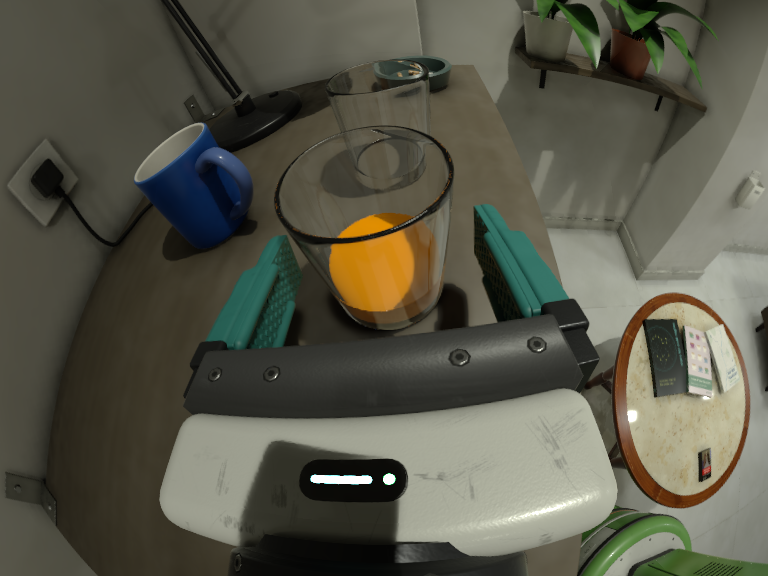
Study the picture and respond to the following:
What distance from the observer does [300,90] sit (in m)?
0.43

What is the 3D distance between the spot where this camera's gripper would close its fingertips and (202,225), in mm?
175

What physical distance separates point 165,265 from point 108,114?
0.31m

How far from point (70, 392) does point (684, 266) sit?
6.860ft

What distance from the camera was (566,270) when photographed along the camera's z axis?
124.0 centimetres

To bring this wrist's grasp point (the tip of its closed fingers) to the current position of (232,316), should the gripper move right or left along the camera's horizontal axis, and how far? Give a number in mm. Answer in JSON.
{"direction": "left", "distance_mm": 55}

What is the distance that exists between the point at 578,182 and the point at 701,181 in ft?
1.92

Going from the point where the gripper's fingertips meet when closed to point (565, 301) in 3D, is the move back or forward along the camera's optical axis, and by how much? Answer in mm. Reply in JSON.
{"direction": "back", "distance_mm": 74}

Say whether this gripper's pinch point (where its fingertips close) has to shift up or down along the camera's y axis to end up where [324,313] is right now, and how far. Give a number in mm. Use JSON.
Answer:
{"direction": "down", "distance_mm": 40}

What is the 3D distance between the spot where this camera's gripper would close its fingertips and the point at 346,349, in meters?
0.09

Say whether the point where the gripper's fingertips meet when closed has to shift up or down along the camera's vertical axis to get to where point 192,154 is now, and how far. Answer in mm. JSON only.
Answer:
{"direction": "up", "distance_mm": 78}

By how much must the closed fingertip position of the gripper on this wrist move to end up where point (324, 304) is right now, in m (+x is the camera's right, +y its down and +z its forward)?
(-0.039, 0.035, 0.047)

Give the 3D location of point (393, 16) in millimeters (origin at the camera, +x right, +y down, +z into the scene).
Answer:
(16, -454, 356)

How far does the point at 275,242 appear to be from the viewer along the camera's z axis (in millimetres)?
141

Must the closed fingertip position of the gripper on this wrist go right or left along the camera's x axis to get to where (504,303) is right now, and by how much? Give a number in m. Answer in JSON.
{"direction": "right", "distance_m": 0.047}

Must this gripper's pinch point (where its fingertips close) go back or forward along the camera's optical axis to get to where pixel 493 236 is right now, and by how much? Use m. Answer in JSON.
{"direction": "back", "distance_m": 0.038}

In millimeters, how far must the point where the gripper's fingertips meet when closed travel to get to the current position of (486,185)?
135

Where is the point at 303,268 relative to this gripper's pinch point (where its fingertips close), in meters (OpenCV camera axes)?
(-0.059, 0.009, 0.066)

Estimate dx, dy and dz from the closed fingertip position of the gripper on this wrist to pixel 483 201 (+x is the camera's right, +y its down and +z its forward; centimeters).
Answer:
(8.1, -4.6, 7.3)

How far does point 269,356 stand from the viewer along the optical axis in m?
0.07
